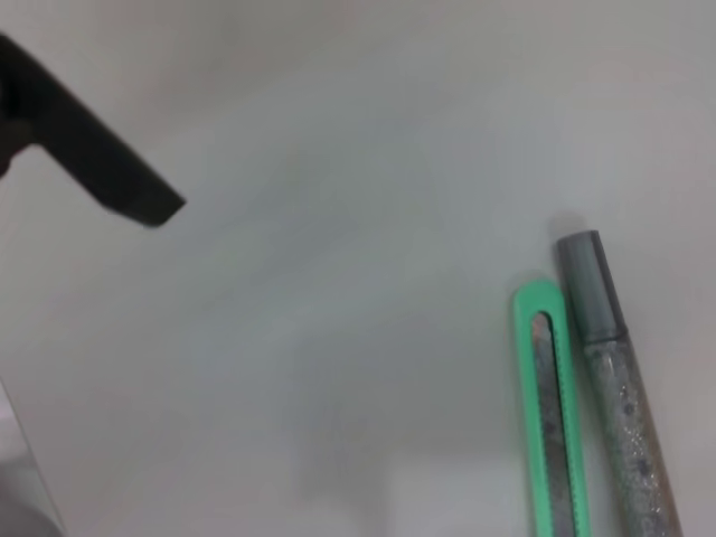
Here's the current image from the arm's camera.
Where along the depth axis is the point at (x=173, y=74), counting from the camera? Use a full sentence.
The distance between the lens and the point at (x=173, y=74) is 9 inches.
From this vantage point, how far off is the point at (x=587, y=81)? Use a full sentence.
The z-distance from the camera to the point at (x=587, y=81) is 9 inches.
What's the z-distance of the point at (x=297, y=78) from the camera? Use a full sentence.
From where the picture was taken, the point at (x=297, y=78) is about 9 inches away.
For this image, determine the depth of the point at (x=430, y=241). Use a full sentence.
The camera sees the point at (x=430, y=241) at a depth of 8 inches.
